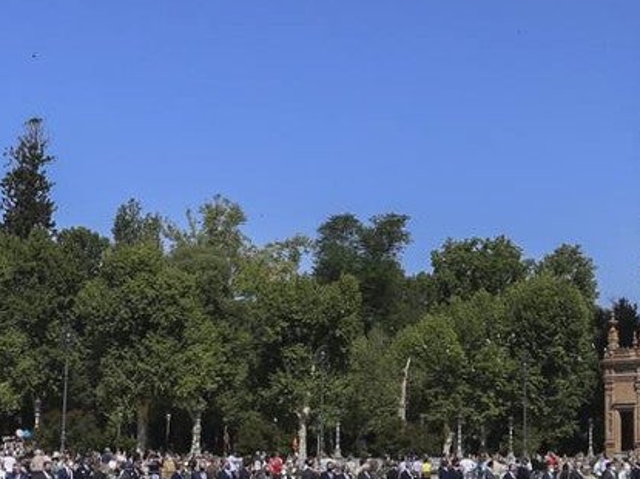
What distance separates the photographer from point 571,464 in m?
43.0

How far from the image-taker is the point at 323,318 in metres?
79.0

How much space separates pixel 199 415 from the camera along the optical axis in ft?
250

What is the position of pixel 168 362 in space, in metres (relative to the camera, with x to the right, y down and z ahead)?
(-7.59, 6.16, 73.38)

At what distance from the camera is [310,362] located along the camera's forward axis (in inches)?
3132

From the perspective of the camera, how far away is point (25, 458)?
138 feet

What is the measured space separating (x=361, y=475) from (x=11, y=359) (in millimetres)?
39277

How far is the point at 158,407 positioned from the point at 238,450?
4.90 metres

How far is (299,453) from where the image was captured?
80.6m

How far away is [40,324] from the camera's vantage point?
80.2 m

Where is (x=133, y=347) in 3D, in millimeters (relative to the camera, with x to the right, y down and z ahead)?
(-9431, 5428, 73840)

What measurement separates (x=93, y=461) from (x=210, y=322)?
43.6 m

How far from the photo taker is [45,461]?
31350 millimetres

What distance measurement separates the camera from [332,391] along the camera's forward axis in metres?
78.8

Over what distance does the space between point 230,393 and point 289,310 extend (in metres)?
5.55

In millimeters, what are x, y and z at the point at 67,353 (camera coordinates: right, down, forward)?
(-12649, 5680, 73097)
